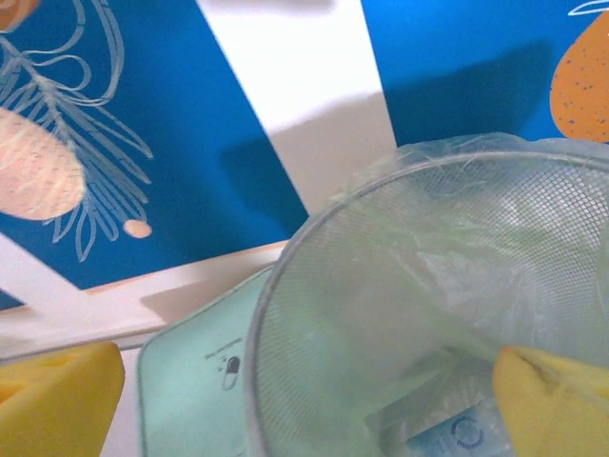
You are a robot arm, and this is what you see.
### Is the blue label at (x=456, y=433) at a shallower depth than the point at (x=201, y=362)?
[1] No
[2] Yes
2

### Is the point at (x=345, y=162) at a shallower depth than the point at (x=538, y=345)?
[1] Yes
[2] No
2

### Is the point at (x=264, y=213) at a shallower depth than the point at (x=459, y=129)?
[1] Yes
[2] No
2

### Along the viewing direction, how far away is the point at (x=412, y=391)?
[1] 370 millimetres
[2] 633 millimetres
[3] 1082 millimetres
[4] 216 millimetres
1

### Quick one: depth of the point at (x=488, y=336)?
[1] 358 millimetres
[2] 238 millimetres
1

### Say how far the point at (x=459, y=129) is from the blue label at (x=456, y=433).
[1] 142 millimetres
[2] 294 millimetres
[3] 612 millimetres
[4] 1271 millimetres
2

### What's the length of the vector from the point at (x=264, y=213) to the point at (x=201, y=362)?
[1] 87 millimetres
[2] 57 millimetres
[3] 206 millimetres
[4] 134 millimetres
3

